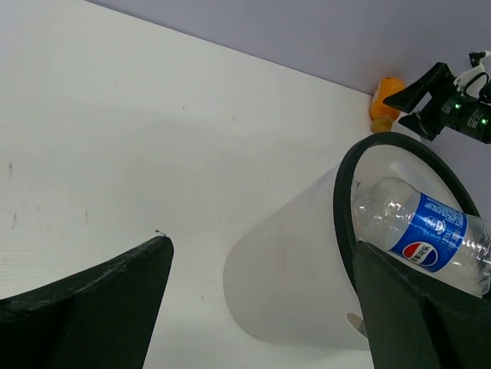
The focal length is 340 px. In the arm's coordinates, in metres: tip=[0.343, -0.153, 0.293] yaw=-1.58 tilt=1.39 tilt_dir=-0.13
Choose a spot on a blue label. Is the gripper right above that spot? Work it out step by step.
Blue label: pixel (430, 242)
Spot straight below the gripper: (128, 322)
Error right in the picture ≈ 0.163 m
Error up in the picture ≈ 0.044 m
Picture right, in the arm's axes = (cos(yaw), sin(yaw)) = (cos(-1.58), sin(-1.58)) = (-0.009, -1.000)
Picture up, in the arm's axes = (-sin(yaw), cos(yaw)) = (1.000, -0.009)
Move = error right * picture right + error up * picture up = 0.163 * (-0.009, -1.000) + 0.044 * (1.000, -0.009) = (0.043, -0.163) m
Target = tip + move = (0.343, -0.153) + (0.043, -0.163) = (0.386, -0.316) m
Length of the move = sqrt(0.043^2 + (-0.163)^2) = 0.169 m
Lined up (within 0.02 m)? 0.169 >= 0.02, so no
